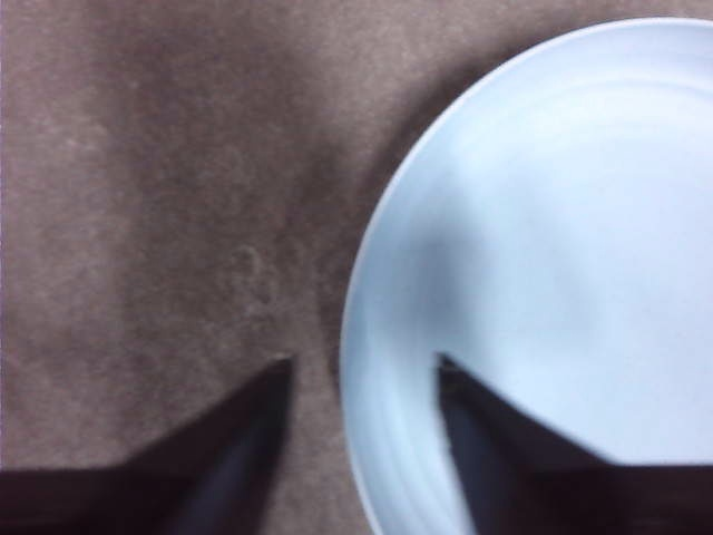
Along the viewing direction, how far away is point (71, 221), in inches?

~6.3 in

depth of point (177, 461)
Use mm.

~80 mm

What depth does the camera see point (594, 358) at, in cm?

~16.5 cm

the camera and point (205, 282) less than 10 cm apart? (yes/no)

no

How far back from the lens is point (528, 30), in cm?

~17.4 cm

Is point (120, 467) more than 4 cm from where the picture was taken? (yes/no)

yes

